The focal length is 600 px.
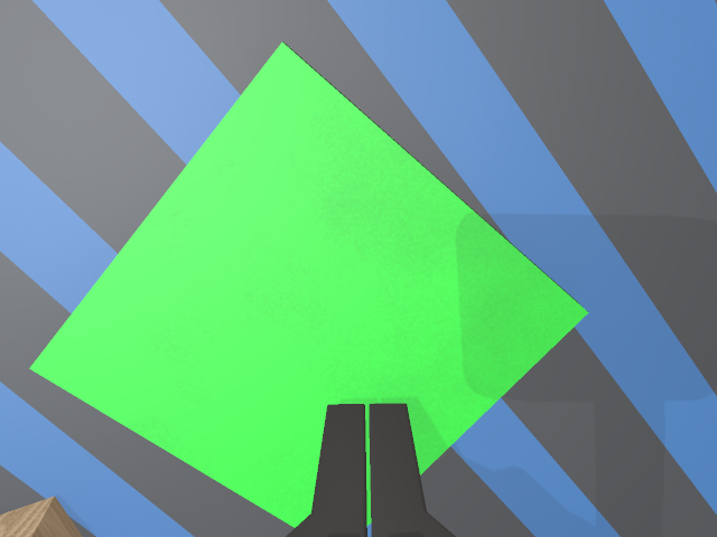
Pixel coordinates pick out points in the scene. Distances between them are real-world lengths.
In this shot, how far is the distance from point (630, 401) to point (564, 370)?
0.02 metres

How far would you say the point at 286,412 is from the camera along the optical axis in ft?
0.50

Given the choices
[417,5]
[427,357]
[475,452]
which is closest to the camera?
[417,5]

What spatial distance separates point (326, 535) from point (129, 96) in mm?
99

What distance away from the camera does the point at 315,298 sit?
0.465ft

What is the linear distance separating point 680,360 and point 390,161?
100 mm

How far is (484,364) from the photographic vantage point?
151 mm

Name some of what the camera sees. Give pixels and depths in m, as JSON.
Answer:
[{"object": "tile", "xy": [304, 299], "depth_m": 0.142}]

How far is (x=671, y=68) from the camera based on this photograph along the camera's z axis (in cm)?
13.8

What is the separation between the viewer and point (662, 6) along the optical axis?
0.436 feet

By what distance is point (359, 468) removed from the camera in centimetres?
12.6

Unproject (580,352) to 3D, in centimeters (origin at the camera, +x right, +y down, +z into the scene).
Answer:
(6.0, 2.3, 16.2)

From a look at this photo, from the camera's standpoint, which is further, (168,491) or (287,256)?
(168,491)

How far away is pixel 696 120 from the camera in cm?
14.2

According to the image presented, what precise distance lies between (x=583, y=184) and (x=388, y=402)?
2.83 inches

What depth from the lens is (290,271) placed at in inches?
5.47

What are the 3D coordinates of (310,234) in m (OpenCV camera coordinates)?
(-0.011, -0.008, 0.136)
